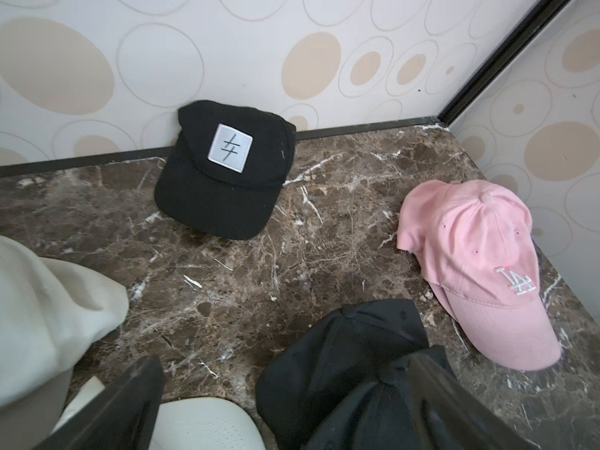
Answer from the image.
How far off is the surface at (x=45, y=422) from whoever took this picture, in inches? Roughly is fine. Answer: around 8 inches
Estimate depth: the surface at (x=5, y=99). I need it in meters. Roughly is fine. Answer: around 0.26 meters
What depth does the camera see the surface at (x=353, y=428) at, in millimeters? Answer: around 202 millimeters
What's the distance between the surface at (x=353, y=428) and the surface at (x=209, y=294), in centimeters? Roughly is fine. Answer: around 20 centimeters
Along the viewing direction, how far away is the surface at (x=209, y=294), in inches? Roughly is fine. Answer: around 12 inches
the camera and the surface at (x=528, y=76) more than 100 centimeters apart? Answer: no
